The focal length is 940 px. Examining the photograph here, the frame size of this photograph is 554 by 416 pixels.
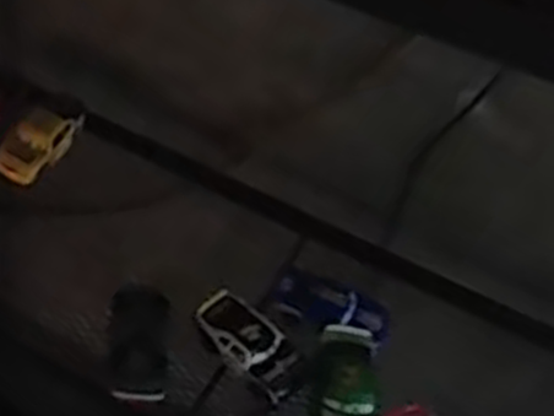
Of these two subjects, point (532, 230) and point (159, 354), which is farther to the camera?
point (532, 230)

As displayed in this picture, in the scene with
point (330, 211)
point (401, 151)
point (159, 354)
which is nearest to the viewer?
point (159, 354)

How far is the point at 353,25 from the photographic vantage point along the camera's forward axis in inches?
22.68

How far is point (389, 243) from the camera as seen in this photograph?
678 mm

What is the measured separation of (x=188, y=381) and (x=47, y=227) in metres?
0.206

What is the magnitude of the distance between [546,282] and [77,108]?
0.319 m

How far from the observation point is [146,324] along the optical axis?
0.557 m

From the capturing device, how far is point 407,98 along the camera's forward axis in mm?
592

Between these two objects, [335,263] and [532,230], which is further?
[335,263]

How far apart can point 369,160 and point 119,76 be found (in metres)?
0.197

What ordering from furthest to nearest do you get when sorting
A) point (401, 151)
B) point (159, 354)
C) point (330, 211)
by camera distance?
point (330, 211), point (401, 151), point (159, 354)

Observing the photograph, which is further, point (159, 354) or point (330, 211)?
point (330, 211)

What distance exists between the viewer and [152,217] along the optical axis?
0.787 meters

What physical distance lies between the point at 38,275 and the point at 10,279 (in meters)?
0.028

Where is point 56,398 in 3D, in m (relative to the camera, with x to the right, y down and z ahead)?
(-0.218, 0.193, 0.928)

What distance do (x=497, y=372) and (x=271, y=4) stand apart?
1.049 ft

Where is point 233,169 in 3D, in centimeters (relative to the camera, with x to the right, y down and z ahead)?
(-3.3, -2.8, 70.8)

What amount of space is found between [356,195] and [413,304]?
3.88 inches

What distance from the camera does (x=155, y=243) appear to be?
79.6 cm

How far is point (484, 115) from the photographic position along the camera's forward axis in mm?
585

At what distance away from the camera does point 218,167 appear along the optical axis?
713 millimetres

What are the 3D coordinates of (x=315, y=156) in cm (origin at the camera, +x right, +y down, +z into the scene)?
(2.2, -3.3, 64.6)

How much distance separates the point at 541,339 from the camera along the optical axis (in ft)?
2.305
